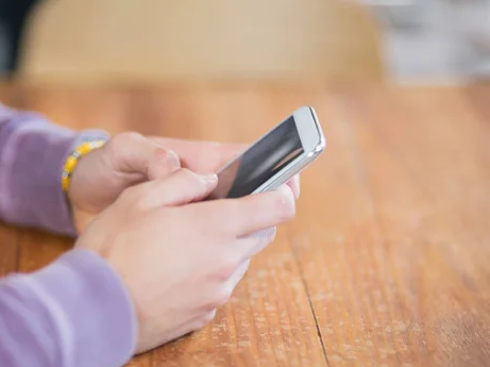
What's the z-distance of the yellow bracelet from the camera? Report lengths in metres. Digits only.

1.016

